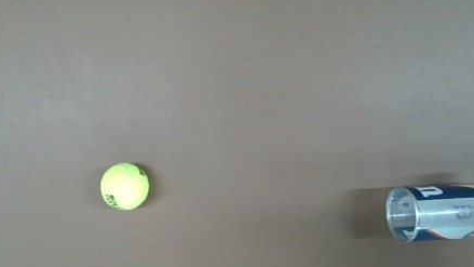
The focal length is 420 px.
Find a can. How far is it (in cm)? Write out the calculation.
Pixel: (448, 212)
Edge pixels: (455, 184), (458, 237)
Span in the image = √((458 − 455)² + (237 − 184)²) = 53 px
True span ≈ 6.6 cm
Distance from the camera = focal length × true span ÷ span in the image = 420 × 6.6 ÷ 53 = 52.3 cm
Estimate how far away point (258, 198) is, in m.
0.640
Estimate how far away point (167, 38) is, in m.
0.621
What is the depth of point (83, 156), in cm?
63.9
